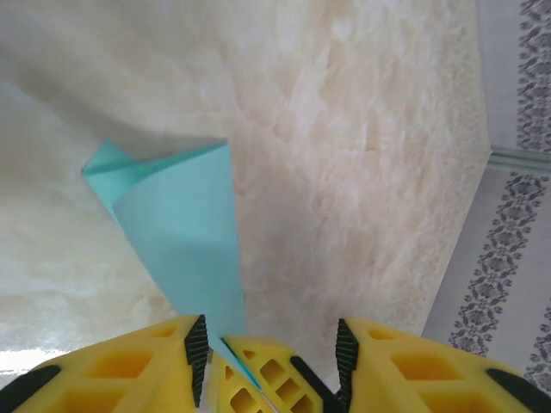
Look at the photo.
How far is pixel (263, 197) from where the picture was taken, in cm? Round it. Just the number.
22
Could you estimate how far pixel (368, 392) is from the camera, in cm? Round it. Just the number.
7
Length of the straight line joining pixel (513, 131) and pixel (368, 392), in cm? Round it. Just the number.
78
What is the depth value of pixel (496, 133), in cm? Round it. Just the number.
69
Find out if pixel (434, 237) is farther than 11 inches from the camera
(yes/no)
yes
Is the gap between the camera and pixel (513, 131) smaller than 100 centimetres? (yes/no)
yes
